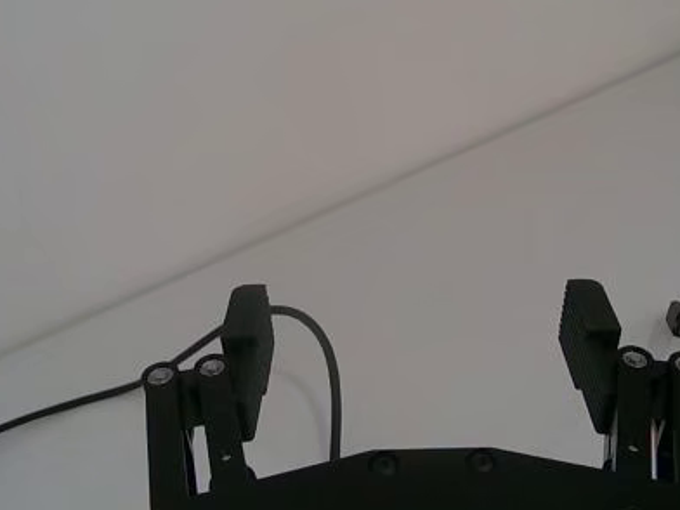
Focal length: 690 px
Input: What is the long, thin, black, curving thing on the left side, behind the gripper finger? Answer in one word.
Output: Cable
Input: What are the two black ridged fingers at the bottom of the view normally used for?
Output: They close together to grip and hold objects.
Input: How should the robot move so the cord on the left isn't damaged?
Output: Move slowly and avoid snagging it.
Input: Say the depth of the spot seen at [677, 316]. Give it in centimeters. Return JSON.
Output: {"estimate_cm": 31.7}
